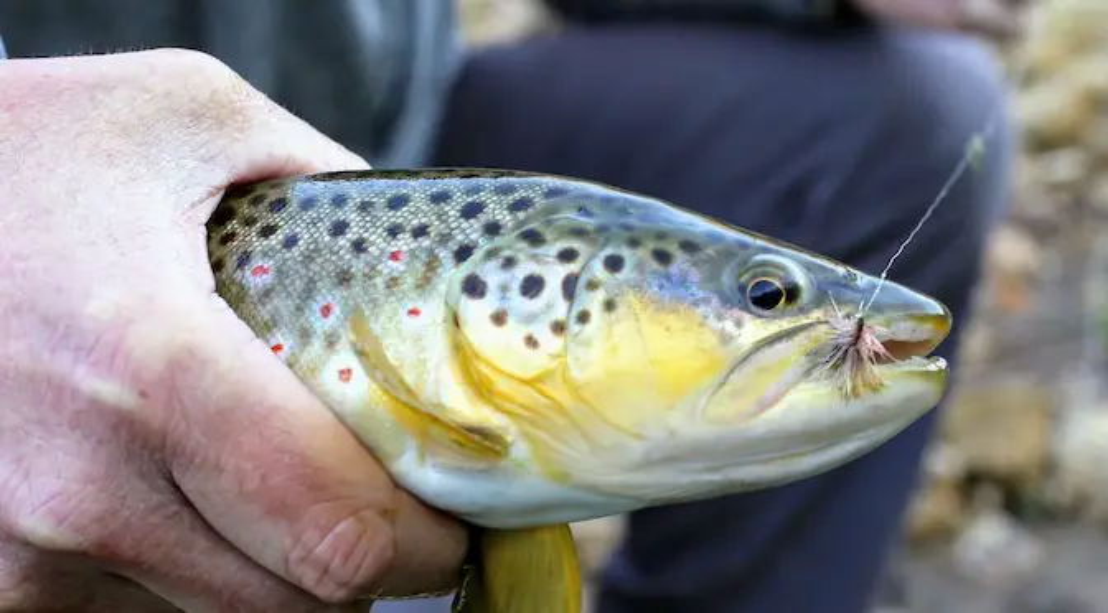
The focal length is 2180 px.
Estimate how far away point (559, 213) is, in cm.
38.0
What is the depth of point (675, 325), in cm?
36.6
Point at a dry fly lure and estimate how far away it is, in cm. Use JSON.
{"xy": [854, 356], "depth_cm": 35.9}
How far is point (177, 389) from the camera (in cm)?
35.9
